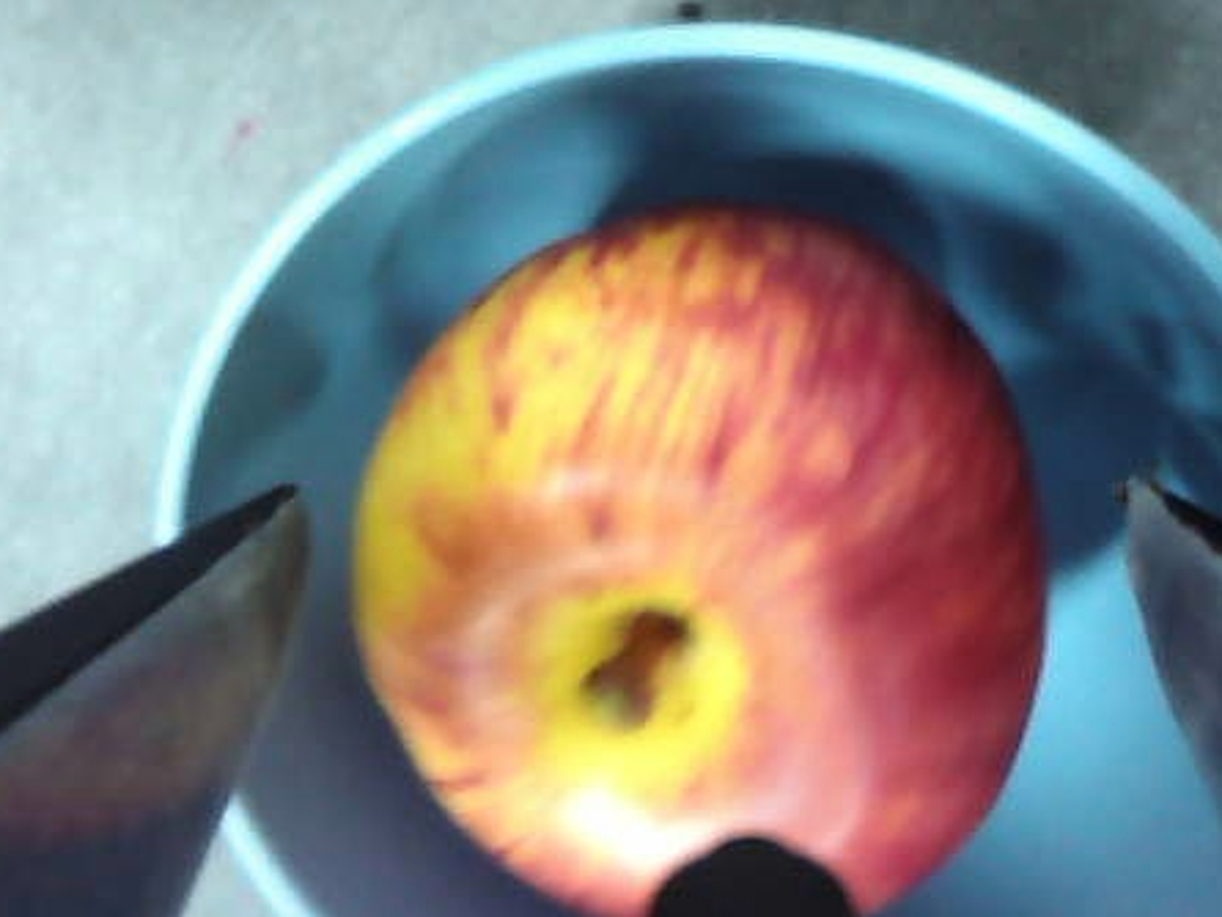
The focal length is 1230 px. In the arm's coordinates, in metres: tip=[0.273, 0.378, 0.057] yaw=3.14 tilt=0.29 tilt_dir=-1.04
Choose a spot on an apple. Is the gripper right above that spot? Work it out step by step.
Apple: at (701, 572)
Spot straight below the gripper: (732, 517)
Error right in the picture ≈ 0.001 m
Error up in the picture ≈ 0.003 m
Picture right, in the arm's axes = (cos(yaw), sin(yaw)) = (cos(3.14), sin(3.14)) = (-1.000, 0.002)
Picture up, in the arm's axes = (-sin(yaw), cos(yaw)) = (-0.002, -1.000)
Move = error right · picture right + error up · picture up = 0.001 · (-1.000, 0.002) + 0.003 · (-0.002, -1.000) = (-0.001, -0.003) m
Goal = tip + move = (0.273, 0.378) + (-0.001, -0.003) = (0.272, 0.375) m
Distance to move = √((-0.001)² + (-0.003)²) = 0.003 m
Lined up (within 0.02 m)? 0.003 < 0.02, so yes
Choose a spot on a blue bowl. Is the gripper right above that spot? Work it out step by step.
Blue bowl: at (1135, 339)
Spot straight below the gripper: (732, 517)
Error right in the picture ≈ 0.043 m
Error up in the picture ≈ 0.019 m
Picture right, in the arm's axes = (cos(yaw), sin(yaw)) = (cos(3.14), sin(3.14)) = (-1.000, 0.002)
Picture up, in the arm's axes = (-sin(yaw), cos(yaw)) = (-0.002, -1.000)
Move = error right · picture right + error up · picture up = 0.043 · (-1.000, 0.002) + 0.019 · (-0.002, -1.000) = (-0.043, -0.019) m
Goal = tip + move = (0.273, 0.378) + (-0.043, -0.019) = (0.230, 0.359) m
Distance to move = √((-0.043)² + (-0.019)²) = 0.047 m
Lined up (within 0.02 m)? 0.047 ≥ 0.02, so no
